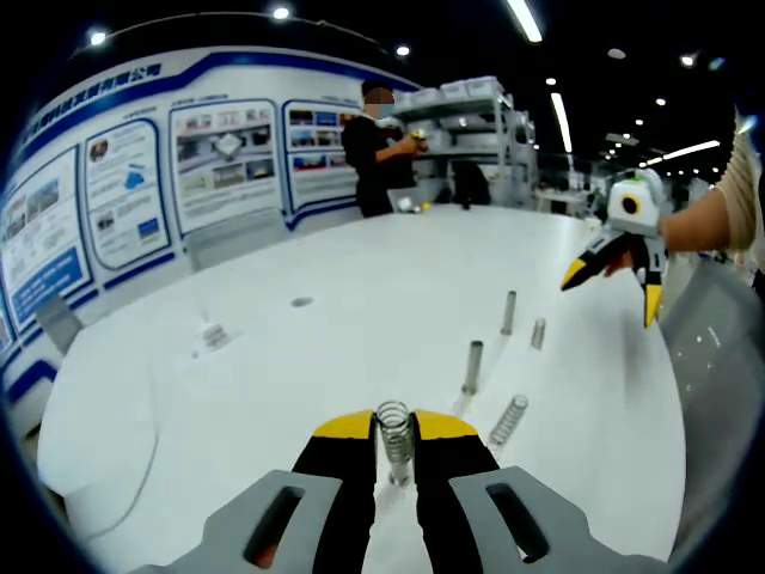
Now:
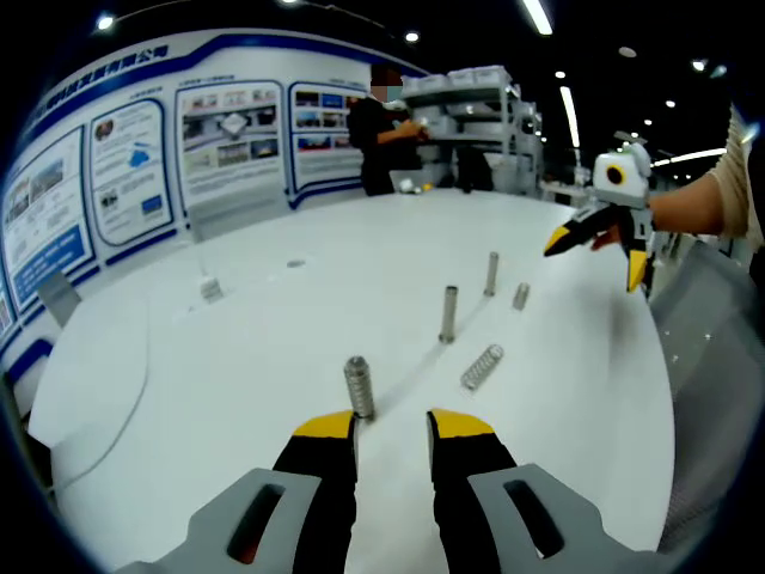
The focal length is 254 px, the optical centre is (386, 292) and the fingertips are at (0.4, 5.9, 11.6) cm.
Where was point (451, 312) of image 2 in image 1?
[475, 368]
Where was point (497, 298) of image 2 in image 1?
[515, 336]
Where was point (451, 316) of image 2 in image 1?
[475, 371]
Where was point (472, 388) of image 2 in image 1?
[501, 442]
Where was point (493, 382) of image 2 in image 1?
[519, 433]
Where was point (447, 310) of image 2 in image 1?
[471, 365]
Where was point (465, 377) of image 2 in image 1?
[493, 433]
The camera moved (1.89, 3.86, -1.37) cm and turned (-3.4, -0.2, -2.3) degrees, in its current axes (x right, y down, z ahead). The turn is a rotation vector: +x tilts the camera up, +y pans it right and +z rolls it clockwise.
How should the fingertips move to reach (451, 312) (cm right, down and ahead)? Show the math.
Match in image 1: (475, 368)
Lens distortion: too large to triangulate
Depth: about 22.6 cm
Right of the camera = (x - centre x) * depth / focal length = (451 - 386) * 22.6 / 254 = 5.8 cm
Down from the camera = (y - centre y) * depth / focal length = (312 - 292) * 22.6 / 254 = 1.8 cm
Offset = (right, down, depth) - fingertips = (5.8, 1.8, 22.6) - (0.4, 5.9, 11.6) = (5.4, -4.1, 11.0) cm
Would the fingertips close on that exact spot? no
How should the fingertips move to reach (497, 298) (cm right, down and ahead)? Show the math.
Match in image 1: (515, 336)
Lens distortion: too large to triangulate
Depth: about 31.3 cm
Right of the camera: about 14.7 cm
Down from the camera: about 0.7 cm
Offset = (right, down, depth) - fingertips = (14.7, 0.7, 31.3) - (0.4, 5.9, 11.6) = (14.3, -5.2, 19.7) cm
Would the fingertips close on that exact spot? no
